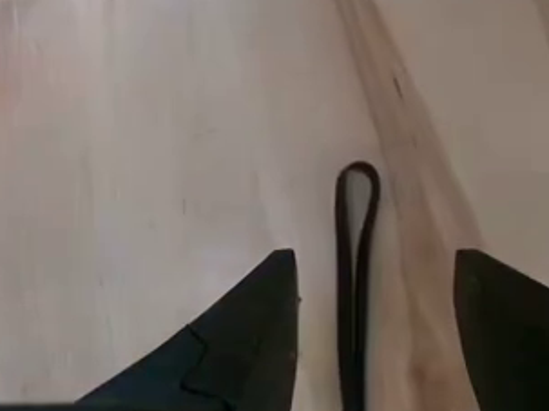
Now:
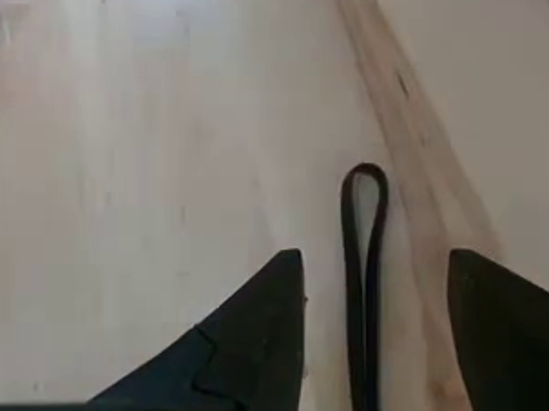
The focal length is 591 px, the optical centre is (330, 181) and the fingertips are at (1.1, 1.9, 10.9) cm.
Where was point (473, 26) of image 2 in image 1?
[466, 30]
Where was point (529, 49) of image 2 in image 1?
[519, 56]
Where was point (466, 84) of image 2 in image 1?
[458, 87]
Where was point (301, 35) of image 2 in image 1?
[301, 33]
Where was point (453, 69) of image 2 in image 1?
[446, 72]
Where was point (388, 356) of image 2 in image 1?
[374, 344]
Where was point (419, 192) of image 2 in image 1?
[409, 191]
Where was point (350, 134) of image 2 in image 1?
[344, 133]
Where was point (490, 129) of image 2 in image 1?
[478, 132]
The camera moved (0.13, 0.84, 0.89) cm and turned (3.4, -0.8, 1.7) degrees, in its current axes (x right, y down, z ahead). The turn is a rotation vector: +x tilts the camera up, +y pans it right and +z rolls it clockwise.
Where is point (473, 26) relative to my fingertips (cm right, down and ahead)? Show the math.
Same point in image 1: (466, 30)
Lens distortion: small
With the camera's turn undone = (466, 30) rotated by (-3.4, 0.8, -1.7) degrees = (469, 62)
Parallax in y = 62 - 26 = 36 px
Pixels from centre = 62 - 181 = -119 px
Depth = (focal length * move down - pixels from centre * move ahead) / parallax = (591 * 0.84 - (-119) * 0.89) / 36 = (496.44 - (-105.91)) / 36 = 602.35 / 36 = 16.7 cm
Right of the camera = (x - centre x) * depth / focal length = (473 - 330) * 16.7 / 591 = 4.0 cm
Down from the camera = (y - centre y) * depth / focal length = (26 - 181) * 16.7 / 591 = -4.4 cm
From the fingertips = (right, down, depth) - fingertips = (4.0, -4.4, 16.7) - (1.1, 1.9, 10.9) = (2.9, -6.3, 5.8) cm
Between the fingers? no
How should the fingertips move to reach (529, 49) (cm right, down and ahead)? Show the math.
Same point in image 1: (519, 56)
Lens distortion: small
With the camera's turn undone = (519, 56) rotated by (-3.4, 0.8, -1.7) degrees = (523, 86)
Parallax in y = 86 - 49 = 37 px
Pixels from centre = 86 - 181 = -95 px
Depth = (focal length * move down - pixels from centre * move ahead) / parallax = (591 * 0.84 - (-95) * 0.89) / 37 = (496.44 - (-84.55)) / 37 = 580.99 / 37 = 15.7 cm
Right of the camera = (x - centre x) * depth / focal length = (529 - 330) * 15.7 / 591 = 5.3 cm
Down from the camera = (y - centre y) * depth / focal length = (49 - 181) * 15.7 / 591 = -3.5 cm
From the fingertips = (right, down, depth) - fingertips = (5.3, -3.5, 15.7) - (1.1, 1.9, 10.9) = (4.2, -5.4, 4.8) cm
Between the fingers? no
